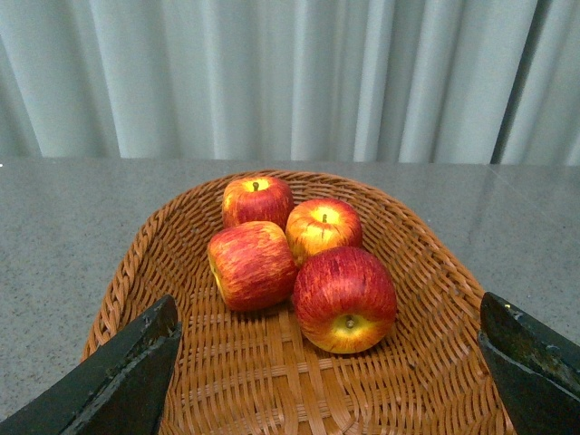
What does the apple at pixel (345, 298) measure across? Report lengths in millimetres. 65 mm
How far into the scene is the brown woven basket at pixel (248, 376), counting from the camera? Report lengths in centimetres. 24.0 cm
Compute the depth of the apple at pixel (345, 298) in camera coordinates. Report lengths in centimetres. 22.0 cm
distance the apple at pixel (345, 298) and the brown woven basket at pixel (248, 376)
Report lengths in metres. 0.085 m
